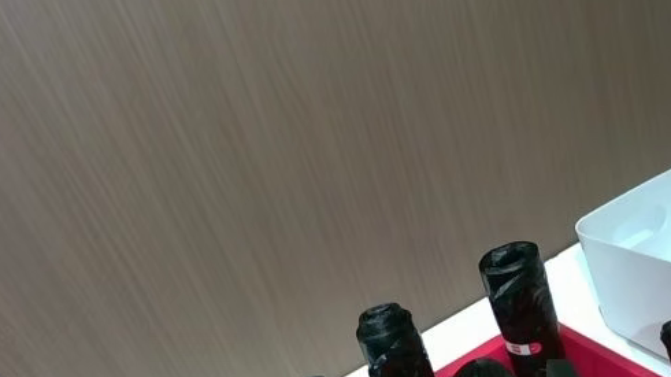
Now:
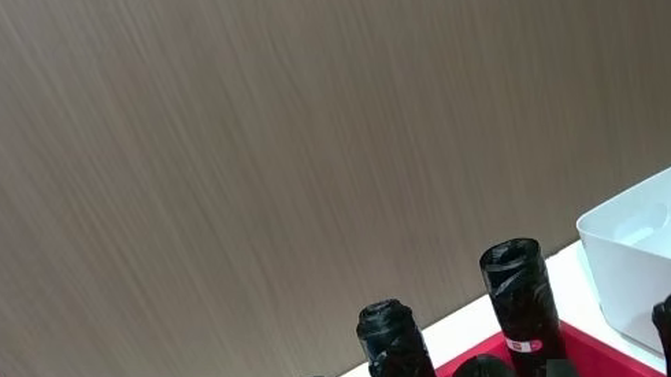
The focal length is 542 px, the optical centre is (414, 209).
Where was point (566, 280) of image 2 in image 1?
[565, 282]
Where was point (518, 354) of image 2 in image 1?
[517, 357]
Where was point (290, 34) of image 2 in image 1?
[290, 38]
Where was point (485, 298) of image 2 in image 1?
[484, 301]
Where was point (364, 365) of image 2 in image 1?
[364, 368]
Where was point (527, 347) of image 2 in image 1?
[527, 350]
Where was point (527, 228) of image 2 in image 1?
[527, 230]
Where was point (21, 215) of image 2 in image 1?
[22, 219]
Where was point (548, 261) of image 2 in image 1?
[547, 263]
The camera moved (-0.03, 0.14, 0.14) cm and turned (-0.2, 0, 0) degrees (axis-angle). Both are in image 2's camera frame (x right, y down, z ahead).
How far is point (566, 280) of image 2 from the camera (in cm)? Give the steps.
Same point in image 1: (565, 282)
Lens distortion: small
Without the rotation = (565, 282) rotated by (0.2, 0, 0) degrees = (565, 280)
Parallax in x = 565 - 566 = -1 px, too small to triangulate
Depth by eye ~ 65.1 cm
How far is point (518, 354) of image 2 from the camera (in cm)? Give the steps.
Same point in image 1: (517, 357)
Lens distortion: small
Without the rotation = (517, 357) rotated by (0.2, 0, 0) degrees = (517, 355)
Parallax in x = 517 - 518 = -1 px, too small to triangulate
Depth by eye ~ 41.5 cm
